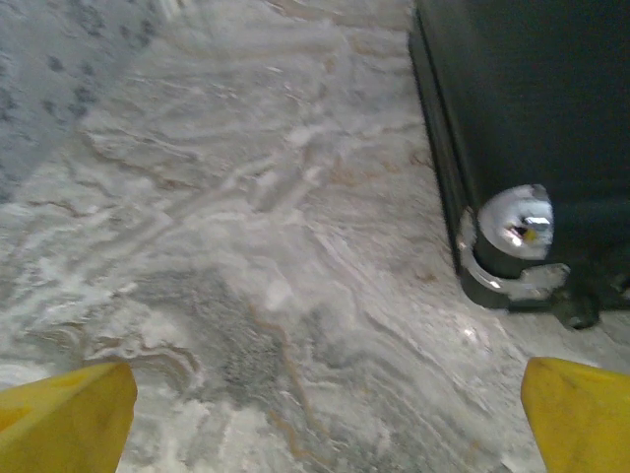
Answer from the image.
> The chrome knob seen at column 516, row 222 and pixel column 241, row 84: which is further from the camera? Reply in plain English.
In this photo, of the chrome knob seen at column 516, row 222 and pixel column 241, row 84, the more distant one is pixel column 241, row 84.
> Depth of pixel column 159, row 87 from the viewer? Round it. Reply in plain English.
Pixel column 159, row 87 sits 29 centimeters from the camera.
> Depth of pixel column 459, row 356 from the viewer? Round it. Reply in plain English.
Looking through the camera, pixel column 459, row 356 is about 15 centimeters away.
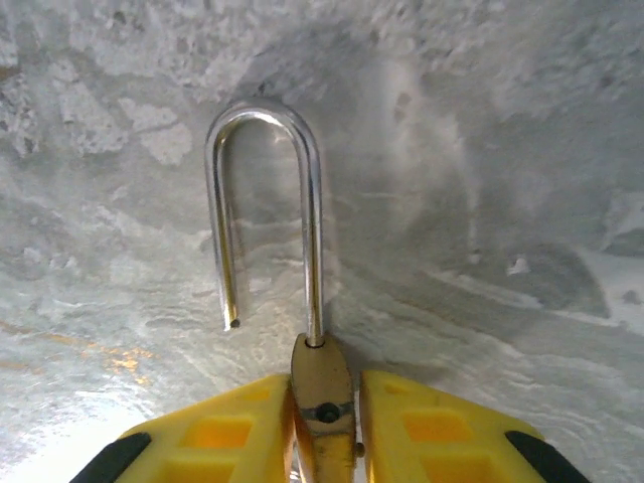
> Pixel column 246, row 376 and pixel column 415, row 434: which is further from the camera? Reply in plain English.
In this photo, of pixel column 246, row 376 and pixel column 415, row 434, the more distant one is pixel column 246, row 376.
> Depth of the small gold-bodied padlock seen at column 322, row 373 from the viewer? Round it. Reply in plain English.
The small gold-bodied padlock seen at column 322, row 373 sits 8 centimeters from the camera.
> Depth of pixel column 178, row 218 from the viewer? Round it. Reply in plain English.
Looking through the camera, pixel column 178, row 218 is about 8 centimeters away.
